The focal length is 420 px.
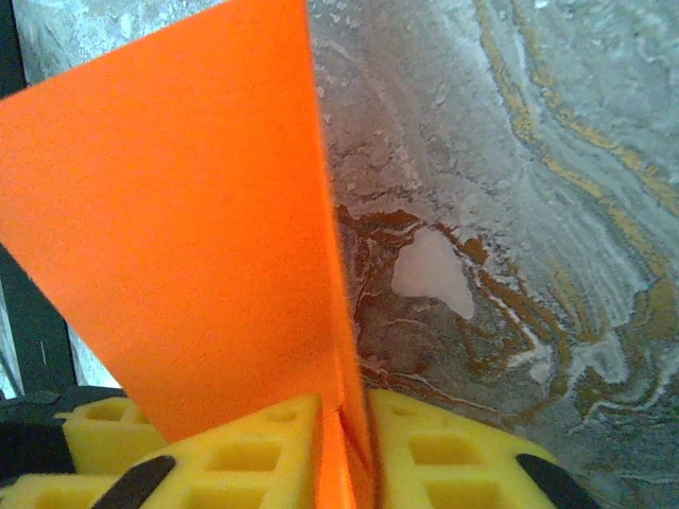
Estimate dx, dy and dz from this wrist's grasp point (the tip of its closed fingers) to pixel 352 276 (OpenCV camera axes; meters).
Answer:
(0.002, -0.030, 0.017)

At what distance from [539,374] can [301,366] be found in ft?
0.19

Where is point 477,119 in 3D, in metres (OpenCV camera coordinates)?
(0.026, -0.026, 0.079)

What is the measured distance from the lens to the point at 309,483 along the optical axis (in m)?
0.07

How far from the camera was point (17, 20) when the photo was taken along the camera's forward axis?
314 millimetres

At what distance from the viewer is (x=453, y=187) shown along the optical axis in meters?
0.09

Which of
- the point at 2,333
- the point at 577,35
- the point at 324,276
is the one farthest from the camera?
the point at 2,333

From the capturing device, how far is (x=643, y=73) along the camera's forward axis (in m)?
0.06

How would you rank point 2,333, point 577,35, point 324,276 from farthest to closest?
point 2,333 > point 324,276 > point 577,35

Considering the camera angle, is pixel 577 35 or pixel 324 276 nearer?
pixel 577 35

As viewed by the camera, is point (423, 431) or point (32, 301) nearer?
point (423, 431)

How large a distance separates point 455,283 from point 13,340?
0.41 metres

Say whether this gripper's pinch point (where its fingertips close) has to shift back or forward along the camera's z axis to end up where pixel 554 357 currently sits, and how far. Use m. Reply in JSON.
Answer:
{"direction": "back", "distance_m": 0.017}

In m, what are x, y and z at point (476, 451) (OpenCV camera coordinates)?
(0.022, 0.031, 0.066)

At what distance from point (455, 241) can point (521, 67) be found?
34 millimetres

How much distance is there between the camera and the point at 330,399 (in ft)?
0.37

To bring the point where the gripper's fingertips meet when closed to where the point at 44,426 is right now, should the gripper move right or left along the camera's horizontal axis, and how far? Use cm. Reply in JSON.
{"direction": "left", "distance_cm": 8.2}

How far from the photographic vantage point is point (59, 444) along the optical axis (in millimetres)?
112

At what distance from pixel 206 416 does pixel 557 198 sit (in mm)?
100

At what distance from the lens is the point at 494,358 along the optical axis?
85 millimetres

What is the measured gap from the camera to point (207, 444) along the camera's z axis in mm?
67

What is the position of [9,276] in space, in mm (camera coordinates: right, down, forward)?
(-282, 18, 348)

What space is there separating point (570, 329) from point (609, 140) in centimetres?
3.3

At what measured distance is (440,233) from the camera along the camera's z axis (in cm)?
8.9

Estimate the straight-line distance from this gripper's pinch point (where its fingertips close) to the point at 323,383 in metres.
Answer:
0.02

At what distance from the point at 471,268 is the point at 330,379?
5.1 centimetres

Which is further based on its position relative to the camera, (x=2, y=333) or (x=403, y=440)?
(x=2, y=333)
